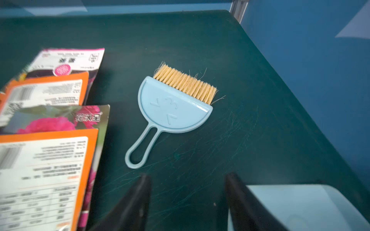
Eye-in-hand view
Of the pale blue dustpan at [300, 207] and the pale blue hand brush at [176, 104], the one closer to the gripper's fingertips is the pale blue hand brush.
